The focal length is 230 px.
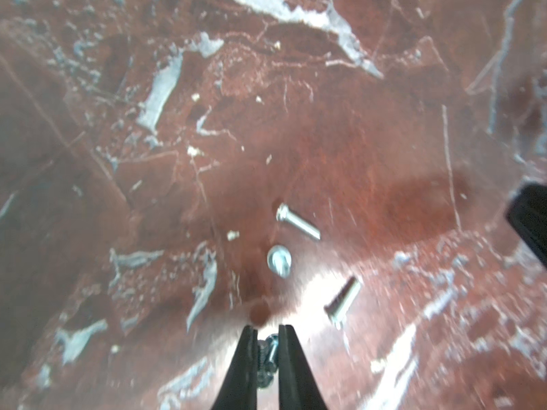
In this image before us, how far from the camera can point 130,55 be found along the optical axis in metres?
0.096

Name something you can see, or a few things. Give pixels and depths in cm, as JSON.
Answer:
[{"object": "desktop", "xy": [82, 177], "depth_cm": 9.8}]

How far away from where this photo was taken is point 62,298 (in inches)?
4.00

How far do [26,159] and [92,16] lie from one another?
0.208ft

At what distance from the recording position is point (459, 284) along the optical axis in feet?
0.411

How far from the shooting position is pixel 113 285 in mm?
104

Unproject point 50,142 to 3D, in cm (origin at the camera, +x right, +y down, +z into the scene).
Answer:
(-9.6, -2.5, 9.5)

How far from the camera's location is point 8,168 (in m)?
0.094

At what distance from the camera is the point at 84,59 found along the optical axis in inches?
3.71

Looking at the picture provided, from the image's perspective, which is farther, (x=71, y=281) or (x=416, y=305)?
(x=416, y=305)

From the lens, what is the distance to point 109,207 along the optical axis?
0.330 feet

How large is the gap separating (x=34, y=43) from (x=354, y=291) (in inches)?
6.95

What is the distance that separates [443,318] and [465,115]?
10.0 centimetres

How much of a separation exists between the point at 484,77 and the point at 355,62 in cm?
6.7

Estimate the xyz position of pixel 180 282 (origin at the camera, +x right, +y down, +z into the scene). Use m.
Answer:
(-0.044, 0.034, 0.107)

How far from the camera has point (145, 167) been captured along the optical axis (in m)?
0.101
